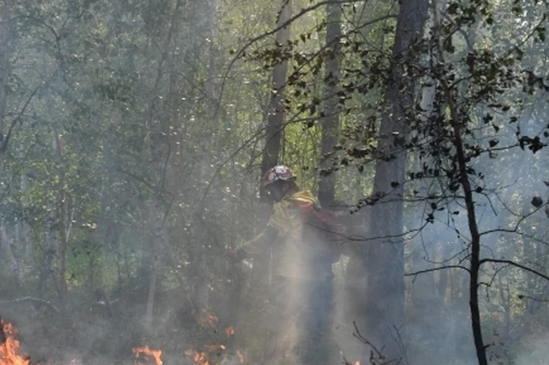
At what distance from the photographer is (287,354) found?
12.8m

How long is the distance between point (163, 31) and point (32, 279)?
984 cm

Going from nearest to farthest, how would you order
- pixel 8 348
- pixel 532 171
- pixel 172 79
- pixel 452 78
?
1. pixel 452 78
2. pixel 8 348
3. pixel 172 79
4. pixel 532 171

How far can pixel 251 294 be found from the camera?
45.9 ft

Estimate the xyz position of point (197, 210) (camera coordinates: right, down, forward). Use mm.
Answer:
(-1472, 543, 13220)

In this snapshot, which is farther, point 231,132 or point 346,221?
point 231,132

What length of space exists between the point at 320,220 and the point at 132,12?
22.3ft

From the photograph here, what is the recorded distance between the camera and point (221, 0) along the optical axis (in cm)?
1604

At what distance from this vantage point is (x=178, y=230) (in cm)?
1519

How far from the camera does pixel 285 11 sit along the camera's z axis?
52.4 ft

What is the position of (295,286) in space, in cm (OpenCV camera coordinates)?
(38, 191, 1260)

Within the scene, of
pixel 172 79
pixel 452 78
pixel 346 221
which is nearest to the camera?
pixel 452 78

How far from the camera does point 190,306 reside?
1475cm

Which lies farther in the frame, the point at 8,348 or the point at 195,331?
the point at 195,331

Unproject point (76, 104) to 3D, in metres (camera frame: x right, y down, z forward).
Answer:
(-4.08, -1.61, 14.15)

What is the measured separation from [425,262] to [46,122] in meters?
11.6

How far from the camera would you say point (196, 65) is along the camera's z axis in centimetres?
1477

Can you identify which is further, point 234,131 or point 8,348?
point 234,131

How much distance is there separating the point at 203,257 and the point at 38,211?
4.53m

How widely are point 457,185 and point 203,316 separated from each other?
9565 mm

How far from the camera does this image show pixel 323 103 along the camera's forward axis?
1461cm

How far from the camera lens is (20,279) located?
19588 millimetres

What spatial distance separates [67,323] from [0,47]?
6034 mm
